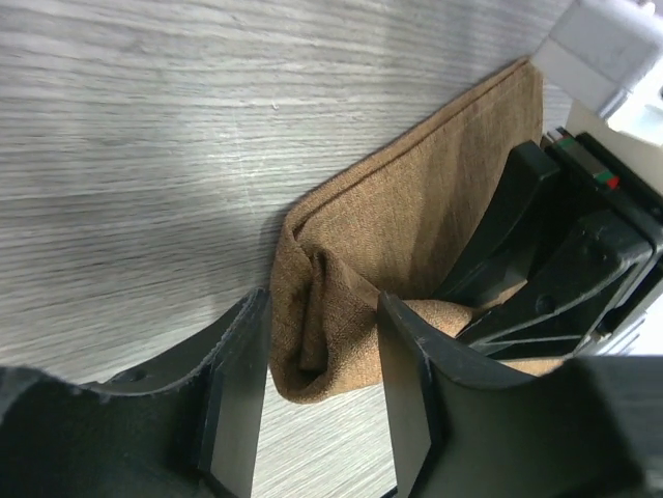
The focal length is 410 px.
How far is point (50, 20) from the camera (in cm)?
10.1
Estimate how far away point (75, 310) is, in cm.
12.5
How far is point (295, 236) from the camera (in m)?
0.17
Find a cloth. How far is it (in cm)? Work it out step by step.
Pixel: (390, 223)
Endpoints: (362, 160), (467, 322)
Apparent size = √((467 - 362)² + (322 - 160)²) = 193 px
Physical size ≈ 9.4 cm
Depth = focal length · physical size / apparent size = 410 · 9.4 / 193 = 20.0 cm
